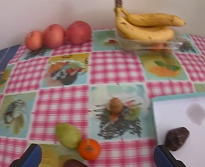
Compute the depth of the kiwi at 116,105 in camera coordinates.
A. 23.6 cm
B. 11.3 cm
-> A. 23.6 cm
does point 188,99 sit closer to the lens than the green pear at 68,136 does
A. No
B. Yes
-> A. No
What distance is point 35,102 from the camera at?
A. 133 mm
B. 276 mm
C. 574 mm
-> B. 276 mm
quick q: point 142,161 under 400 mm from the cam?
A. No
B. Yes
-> B. Yes
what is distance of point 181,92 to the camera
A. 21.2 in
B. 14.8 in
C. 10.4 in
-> C. 10.4 in
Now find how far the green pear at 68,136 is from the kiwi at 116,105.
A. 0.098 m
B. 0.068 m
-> A. 0.098 m
